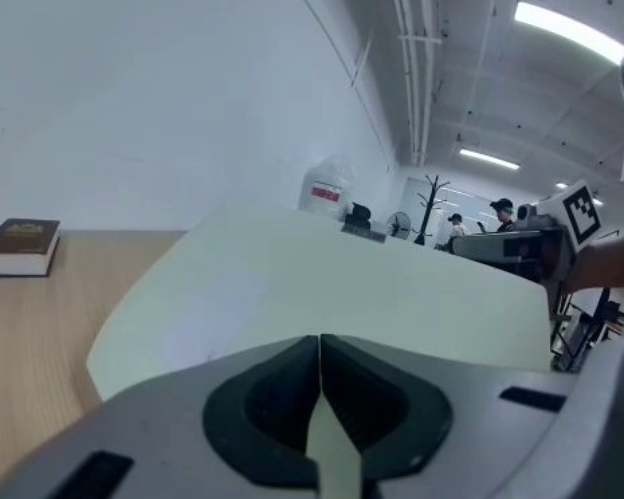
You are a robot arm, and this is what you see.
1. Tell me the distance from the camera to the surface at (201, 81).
approximately 54.6 cm
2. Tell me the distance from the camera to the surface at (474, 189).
approximately 379.9 cm
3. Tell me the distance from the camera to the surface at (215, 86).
approximately 59.8 cm
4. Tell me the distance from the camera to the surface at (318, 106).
approximately 118.2 cm
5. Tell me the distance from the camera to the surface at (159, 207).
approximately 62.3 cm
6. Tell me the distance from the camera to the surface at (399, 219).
approximately 437.5 cm
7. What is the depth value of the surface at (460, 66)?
approximately 191.3 cm
